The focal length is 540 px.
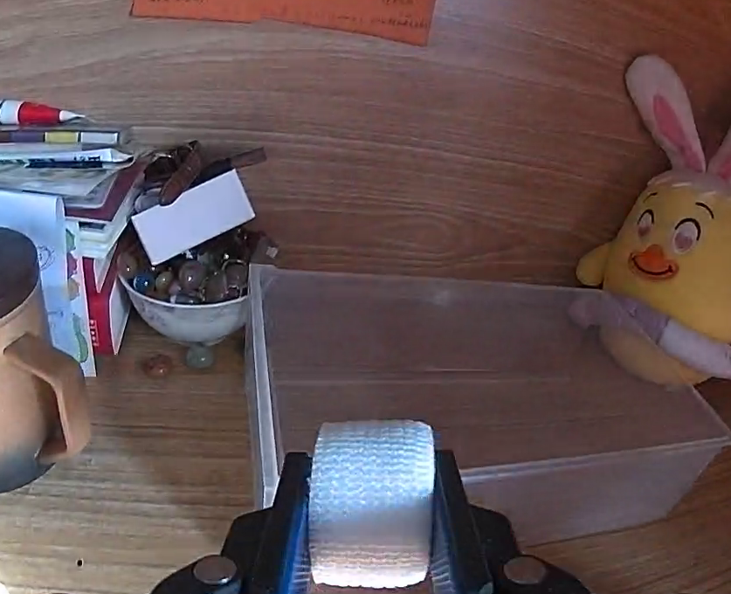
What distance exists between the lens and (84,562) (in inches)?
8.04

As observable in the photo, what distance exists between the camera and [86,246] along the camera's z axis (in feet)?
0.907

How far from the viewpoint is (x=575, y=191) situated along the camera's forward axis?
17.57 inches

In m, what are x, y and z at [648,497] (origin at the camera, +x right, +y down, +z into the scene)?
(0.160, 0.111, 0.257)

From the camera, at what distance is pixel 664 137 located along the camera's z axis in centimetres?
39.9

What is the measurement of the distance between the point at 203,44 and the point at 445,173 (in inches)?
8.28

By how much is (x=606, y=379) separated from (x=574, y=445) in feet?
0.207

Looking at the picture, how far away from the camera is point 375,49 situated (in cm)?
35.6

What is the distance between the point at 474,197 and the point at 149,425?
0.303m

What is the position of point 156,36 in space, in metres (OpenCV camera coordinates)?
(-0.143, -0.181, 0.319)

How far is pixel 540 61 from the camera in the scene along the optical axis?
0.379 m

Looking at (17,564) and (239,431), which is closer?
(17,564)

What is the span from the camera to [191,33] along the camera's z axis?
32.4 centimetres

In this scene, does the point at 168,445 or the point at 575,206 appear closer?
the point at 168,445

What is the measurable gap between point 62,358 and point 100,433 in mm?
99

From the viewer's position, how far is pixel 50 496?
23.0 cm

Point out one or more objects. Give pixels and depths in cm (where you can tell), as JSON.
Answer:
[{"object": "clear plastic bin", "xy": [591, 477]}, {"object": "yellow chick plush", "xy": [687, 267], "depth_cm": 35.1}]

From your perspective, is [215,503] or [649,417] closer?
[215,503]
